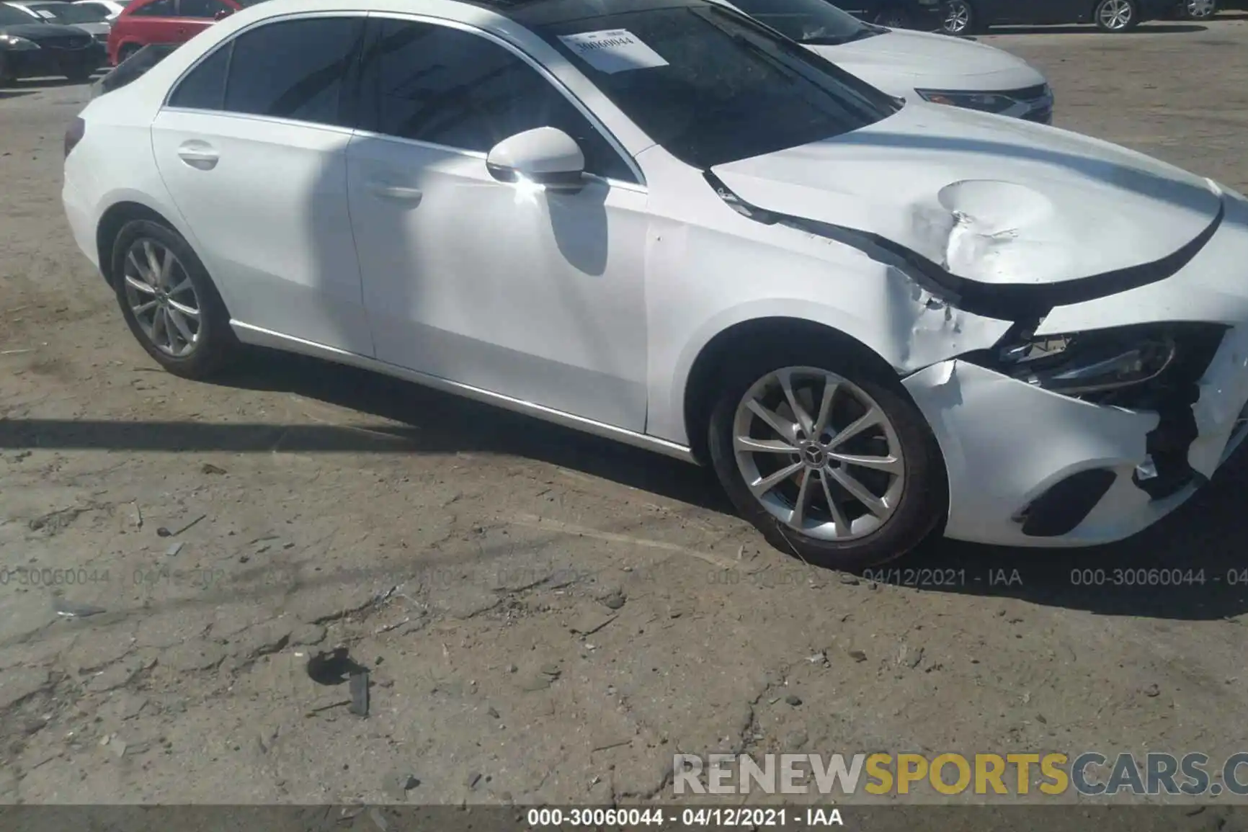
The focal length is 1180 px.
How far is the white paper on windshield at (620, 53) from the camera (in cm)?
400.4
